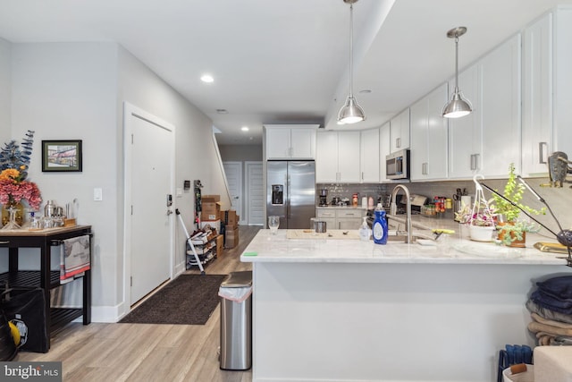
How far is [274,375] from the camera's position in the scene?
1765 millimetres

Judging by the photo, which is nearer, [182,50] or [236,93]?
[182,50]

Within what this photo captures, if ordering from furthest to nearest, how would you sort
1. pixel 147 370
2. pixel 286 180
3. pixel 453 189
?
pixel 286 180 → pixel 453 189 → pixel 147 370

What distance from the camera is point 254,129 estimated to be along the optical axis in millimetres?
6625

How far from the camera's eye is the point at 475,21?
1830mm

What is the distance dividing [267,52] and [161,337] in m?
2.78

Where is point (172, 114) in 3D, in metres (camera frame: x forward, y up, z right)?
(3.86, 1.04, -1.54)

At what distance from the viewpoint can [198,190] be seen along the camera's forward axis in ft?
15.5

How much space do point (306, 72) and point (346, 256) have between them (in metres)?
2.49

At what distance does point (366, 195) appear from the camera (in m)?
5.62

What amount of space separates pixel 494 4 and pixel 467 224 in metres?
1.39

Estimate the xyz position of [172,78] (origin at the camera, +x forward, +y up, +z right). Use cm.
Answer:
(353, 139, -141)

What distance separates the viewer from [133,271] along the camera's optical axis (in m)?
2.97

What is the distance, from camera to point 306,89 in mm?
3939

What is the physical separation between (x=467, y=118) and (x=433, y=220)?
4.54ft

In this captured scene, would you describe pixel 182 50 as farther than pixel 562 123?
Yes

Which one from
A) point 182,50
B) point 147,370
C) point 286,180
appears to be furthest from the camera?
point 286,180

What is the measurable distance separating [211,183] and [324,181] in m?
2.18

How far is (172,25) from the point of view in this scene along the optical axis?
240 cm

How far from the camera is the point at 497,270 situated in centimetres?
168

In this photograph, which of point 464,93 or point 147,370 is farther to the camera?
point 464,93

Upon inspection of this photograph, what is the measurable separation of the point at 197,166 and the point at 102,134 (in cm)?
215

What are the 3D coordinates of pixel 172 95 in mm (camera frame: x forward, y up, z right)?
(3887, 1298, -1535)
